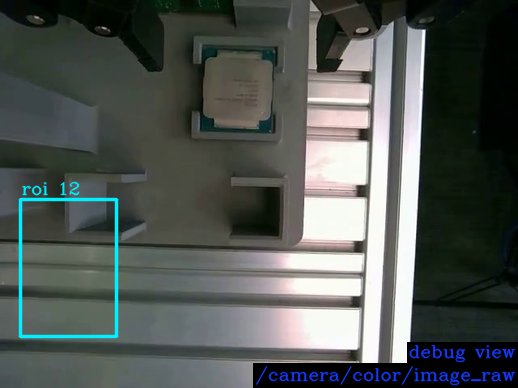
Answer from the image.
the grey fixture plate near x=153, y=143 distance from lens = 217 mm.
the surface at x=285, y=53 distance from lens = 214 mm.
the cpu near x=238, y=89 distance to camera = 200 mm.
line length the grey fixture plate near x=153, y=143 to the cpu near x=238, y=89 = 69 mm.
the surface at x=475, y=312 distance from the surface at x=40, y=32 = 1367 mm.
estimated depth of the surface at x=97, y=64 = 215 mm.
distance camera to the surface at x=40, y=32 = 214 mm.
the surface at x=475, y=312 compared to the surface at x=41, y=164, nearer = The surface at x=41, y=164.
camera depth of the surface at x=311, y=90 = 223 mm.
